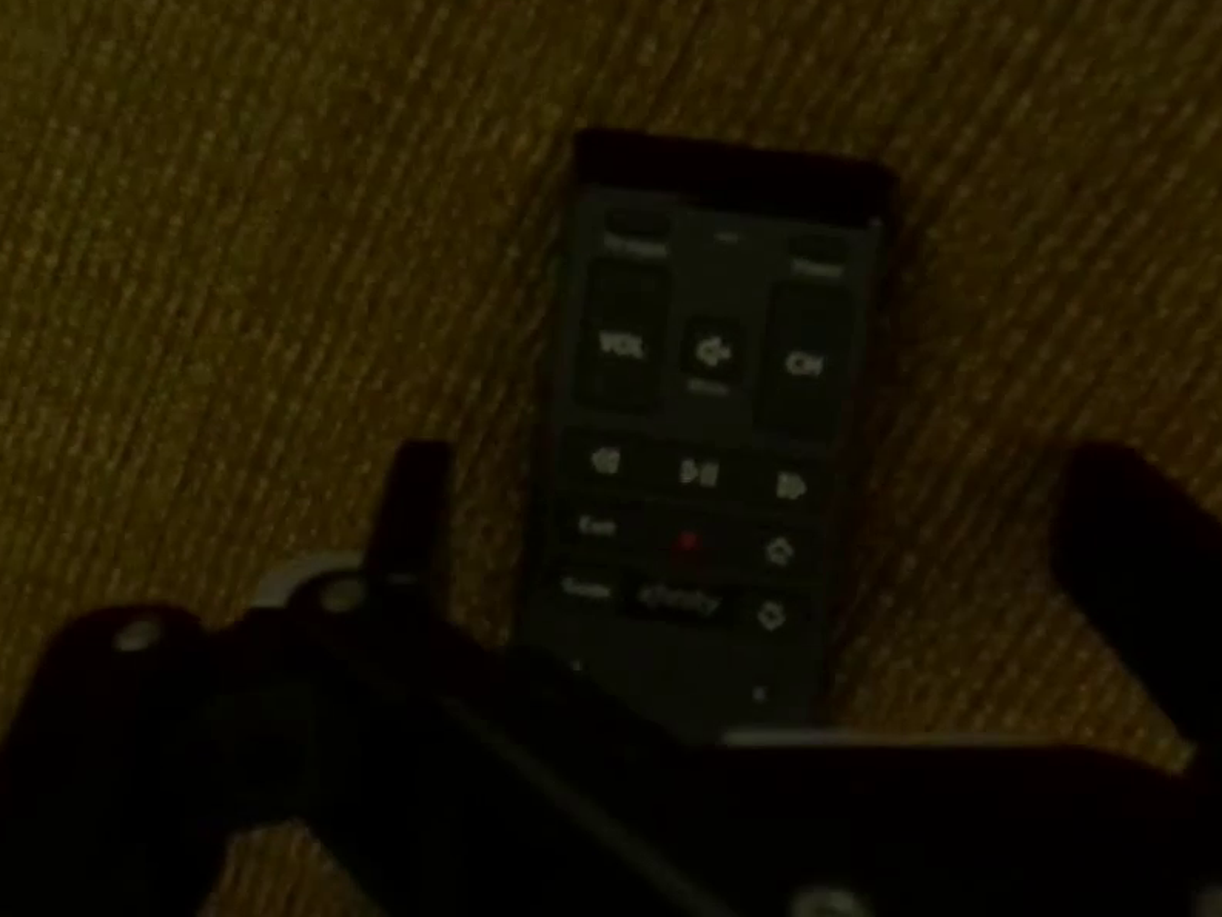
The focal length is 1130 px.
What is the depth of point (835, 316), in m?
0.15
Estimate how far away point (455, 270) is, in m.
0.17
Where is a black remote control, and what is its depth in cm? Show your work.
Position in the image: (706, 410)
Endpoints: (541, 418), (863, 458)
Size in pixels = sqrt((863 - 541)**2 + (458 - 418)**2) = 324 px
True size ~ 4.4 cm
Depth = focal length * true size / size in pixels = 1130 * 4.4 / 324 = 15.3 cm
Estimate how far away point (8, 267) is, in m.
0.18
